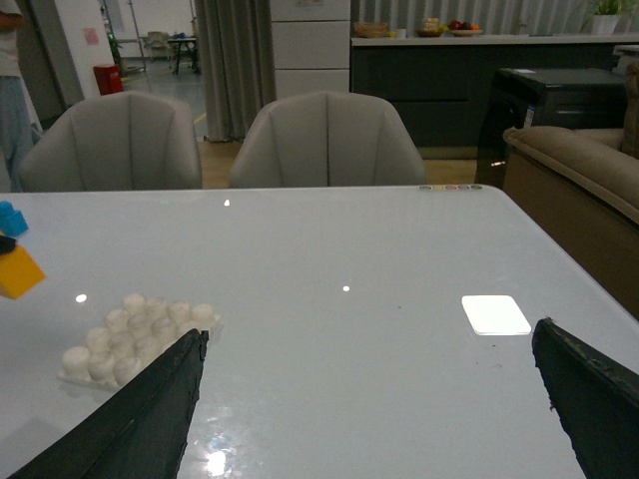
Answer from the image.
Prompt: What distance lies between the yellow block at x=19, y=270 and the tips of the gripper? No need to be exact.
Response: 37 centimetres

